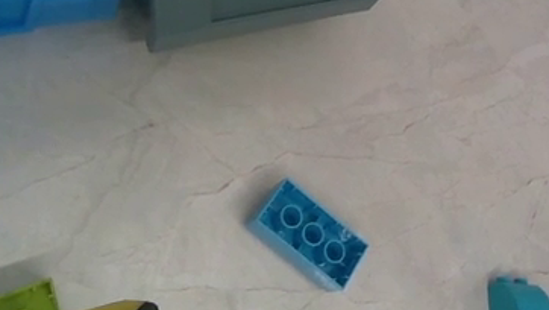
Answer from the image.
Operator: From the camera's view, to catch the light blue lego at (x=520, y=306) before it topples sideways into the blue brick at (x=294, y=225), put the support on its right or left side?
Robot: left
Operator: In the camera image, which way should you move to go from the light blue lego at (x=520, y=306) toward the blue brick at (x=294, y=225), left or right?
Robot: left
Operator: Sorting by position in the frame with the highest in the image listed first, which of the light blue lego at (x=520, y=306) or the blue brick at (x=294, y=225) comes first?
Robot: the blue brick
